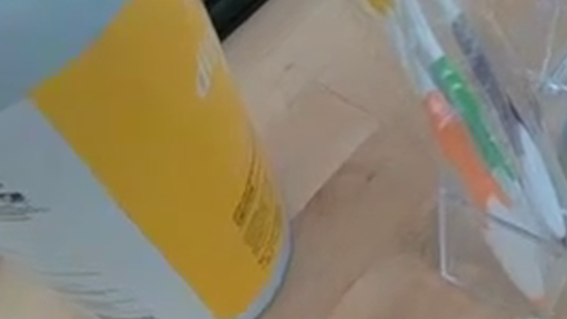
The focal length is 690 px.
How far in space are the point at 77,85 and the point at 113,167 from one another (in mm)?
31

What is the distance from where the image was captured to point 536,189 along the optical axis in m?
0.261

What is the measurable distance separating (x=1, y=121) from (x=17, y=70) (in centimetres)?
1.4

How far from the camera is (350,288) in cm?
31.3

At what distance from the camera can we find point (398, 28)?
0.207 metres

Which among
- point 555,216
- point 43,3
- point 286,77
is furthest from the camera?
point 286,77

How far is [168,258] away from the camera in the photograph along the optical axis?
0.237 meters

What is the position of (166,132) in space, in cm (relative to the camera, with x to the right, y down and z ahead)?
(-3.3, -0.7, 20.1)

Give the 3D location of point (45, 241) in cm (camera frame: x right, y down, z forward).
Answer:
(-7.0, 2.5, 21.0)

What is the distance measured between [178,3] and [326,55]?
201 mm

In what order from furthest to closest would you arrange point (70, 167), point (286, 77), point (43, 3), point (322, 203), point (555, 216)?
point (286, 77), point (322, 203), point (555, 216), point (70, 167), point (43, 3)

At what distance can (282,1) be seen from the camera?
417mm

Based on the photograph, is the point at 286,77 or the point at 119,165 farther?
the point at 286,77

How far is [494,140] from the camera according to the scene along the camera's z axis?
242mm

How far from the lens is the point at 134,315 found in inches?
10.48

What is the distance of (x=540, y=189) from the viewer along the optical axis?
26.3 cm

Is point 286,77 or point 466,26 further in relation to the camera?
point 286,77

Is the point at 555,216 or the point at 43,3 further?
the point at 555,216

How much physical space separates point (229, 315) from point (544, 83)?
201mm

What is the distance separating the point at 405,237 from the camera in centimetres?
32.0

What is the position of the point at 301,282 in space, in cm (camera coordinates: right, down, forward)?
(0.9, 5.8, 31.9)

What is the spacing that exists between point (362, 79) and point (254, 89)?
0.195ft

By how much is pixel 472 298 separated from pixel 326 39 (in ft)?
0.567
